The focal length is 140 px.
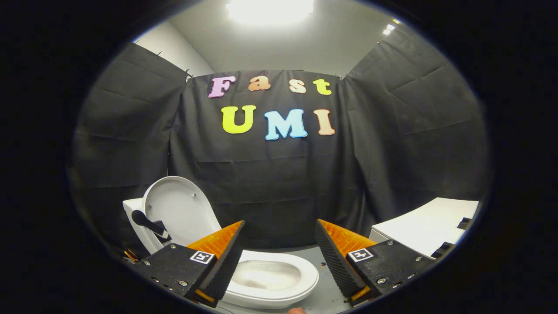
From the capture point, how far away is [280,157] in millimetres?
1237

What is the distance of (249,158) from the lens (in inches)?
47.13

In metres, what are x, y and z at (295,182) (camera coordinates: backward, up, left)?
(-1.218, -0.190, -0.104)

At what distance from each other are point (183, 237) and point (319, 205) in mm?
1116

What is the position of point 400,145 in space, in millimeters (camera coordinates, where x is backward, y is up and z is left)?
(-671, 126, -739)

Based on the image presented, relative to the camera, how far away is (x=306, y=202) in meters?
1.21

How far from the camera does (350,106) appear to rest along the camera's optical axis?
4.286 feet

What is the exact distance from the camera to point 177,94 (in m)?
1.04

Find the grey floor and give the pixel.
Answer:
(324, 301)

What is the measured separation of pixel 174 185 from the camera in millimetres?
402

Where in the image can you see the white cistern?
[130,207]

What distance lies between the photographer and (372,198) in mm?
849

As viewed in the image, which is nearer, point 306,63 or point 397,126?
point 397,126

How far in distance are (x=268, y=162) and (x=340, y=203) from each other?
81.6 cm

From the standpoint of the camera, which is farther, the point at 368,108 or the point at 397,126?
the point at 368,108

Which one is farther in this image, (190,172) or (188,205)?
(190,172)

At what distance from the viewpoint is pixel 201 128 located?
114.9cm

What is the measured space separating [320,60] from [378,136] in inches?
97.52

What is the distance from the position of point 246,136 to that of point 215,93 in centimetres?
72.1
